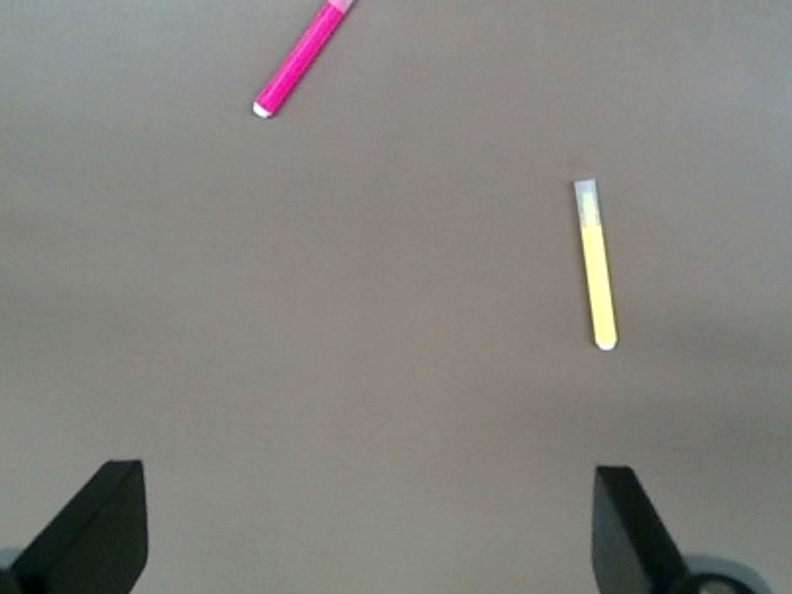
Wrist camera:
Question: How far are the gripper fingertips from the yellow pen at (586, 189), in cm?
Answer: 43.7 cm away.

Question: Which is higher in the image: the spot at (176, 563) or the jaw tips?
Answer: In the image, the jaw tips appear higher than the spot at (176, 563).

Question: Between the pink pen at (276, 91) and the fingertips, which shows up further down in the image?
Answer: The fingertips are further down in the image.

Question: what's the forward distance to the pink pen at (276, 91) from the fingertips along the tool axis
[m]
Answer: 0.415 m more.

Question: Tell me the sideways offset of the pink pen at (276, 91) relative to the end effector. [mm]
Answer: I'd say 97 mm left.

